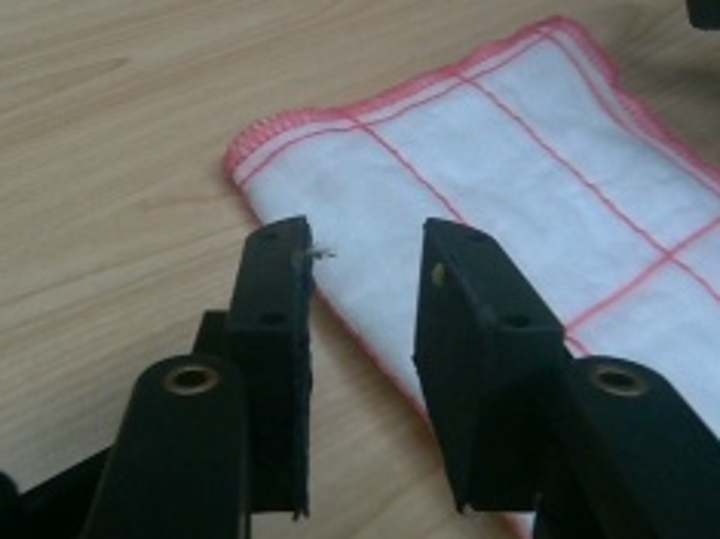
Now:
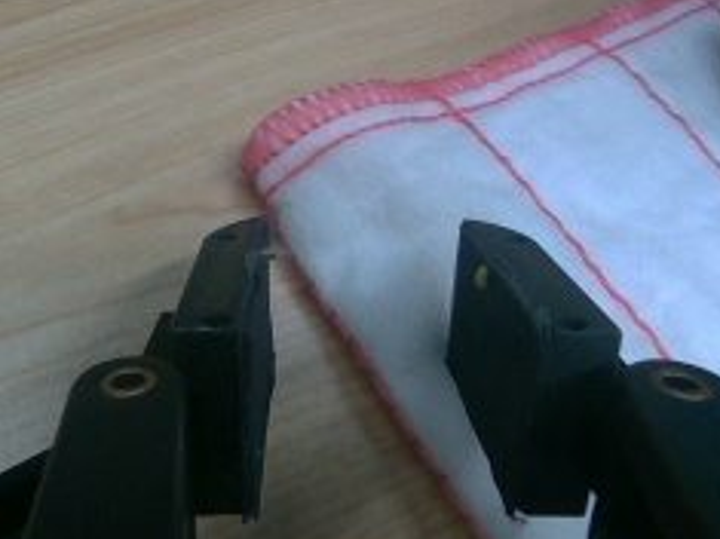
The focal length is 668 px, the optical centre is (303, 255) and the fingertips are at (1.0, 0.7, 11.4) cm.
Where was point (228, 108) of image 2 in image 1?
[211, 134]
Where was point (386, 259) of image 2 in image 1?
[322, 218]
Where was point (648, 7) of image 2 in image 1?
[500, 47]
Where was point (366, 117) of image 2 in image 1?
[301, 131]
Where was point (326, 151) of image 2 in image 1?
[276, 153]
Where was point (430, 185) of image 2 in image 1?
[344, 168]
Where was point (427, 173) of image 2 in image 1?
[342, 161]
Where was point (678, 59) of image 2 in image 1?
[521, 80]
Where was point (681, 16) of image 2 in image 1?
[524, 49]
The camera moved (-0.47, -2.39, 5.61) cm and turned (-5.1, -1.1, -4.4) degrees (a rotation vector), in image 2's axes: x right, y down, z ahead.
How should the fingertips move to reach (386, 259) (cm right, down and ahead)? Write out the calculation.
In image 1: (322, 218)
Lens distortion: small
Without the rotation = (322, 218) rotated by (5.1, 1.1, 4.4) degrees = (340, 160)
Disparity in y = 160 - 259 = -99 px
Pixels from centre = 160 - 255 = -95 px
Depth = (focal length × move down - pixels from centre × move ahead) / disparity = (668 × (-2.39) - (-95) × 5.61) / (-99) = (-1596.52 - (-532.95)) / (-99) = -1063.57 / (-99) = 10.7 cm
Right of the camera = (x - centre x) × depth / focal length = (386 - 303) × 10.7 / 668 = 1.3 cm
Down from the camera = (y - centre y) × depth / focal length = (259 - 255) × 10.7 / 668 = 0.1 cm
Offset = (right, down, depth) - fingertips = (1.3, 0.1, 10.7) - (1.0, 0.7, 11.4) = (0.3, -0.6, -0.7) cm
Would closing now pinch that exact spot? yes
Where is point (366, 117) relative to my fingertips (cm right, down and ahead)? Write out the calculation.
In image 1: (301, 131)
Lens distortion: small
Without the rotation = (301, 131) rotated by (5.1, 1.1, 4.4) degrees = (326, 69)
Disparity in y = 69 - 117 = -48 px
Pixels from centre = 69 - 255 = -186 px
Depth = (focal length × move down - pixels from centre × move ahead) / disparity = (668 × (-2.39) - (-186) × 5.61) / (-48) = (-1596.52 - (-1043.46)) / (-48) = -553.06 / (-48) = 11.5 cm
Right of the camera = (x - centre x) × depth / focal length = (366 - 303) × 11.5 / 668 = 1.1 cm
Down from the camera = (y - centre y) × depth / focal length = (117 - 255) × 11.5 / 668 = -2.4 cm
Offset = (right, down, depth) - fingertips = (1.1, -2.4, 11.5) - (1.0, 0.7, 11.4) = (0.1, -3.1, 0.1) cm
Would closing now pinch that exact spot? no
